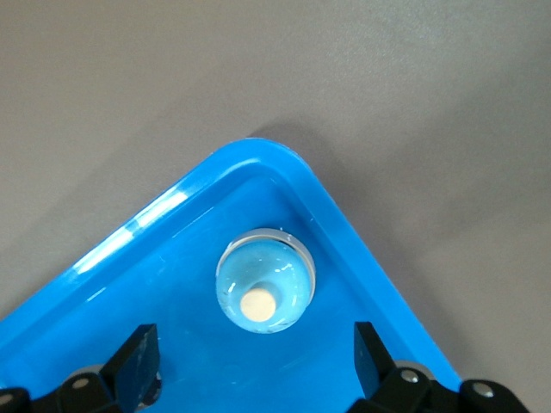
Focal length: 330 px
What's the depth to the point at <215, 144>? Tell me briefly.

The point at <215, 144> appears at a camera distance of 21.1 cm.

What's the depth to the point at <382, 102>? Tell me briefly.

The point at <382, 102> appears at a camera distance of 19.5 cm.

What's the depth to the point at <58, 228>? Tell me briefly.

The point at <58, 228> appears at a camera distance of 23.6 cm.

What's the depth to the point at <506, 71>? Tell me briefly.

The point at <506, 71> appears at a camera distance of 18.5 cm.

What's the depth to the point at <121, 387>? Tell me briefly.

The point at <121, 387> appears at a camera distance of 11.5 cm.

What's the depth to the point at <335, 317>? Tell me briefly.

The point at <335, 317> appears at a camera distance of 23.0 cm.

